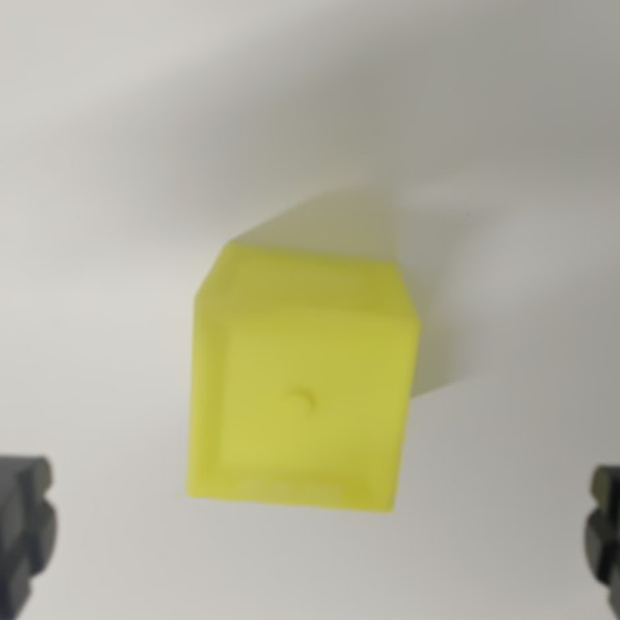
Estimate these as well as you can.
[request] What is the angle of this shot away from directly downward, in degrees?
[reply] around 17°
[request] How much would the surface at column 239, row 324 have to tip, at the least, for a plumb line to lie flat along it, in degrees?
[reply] around 88°
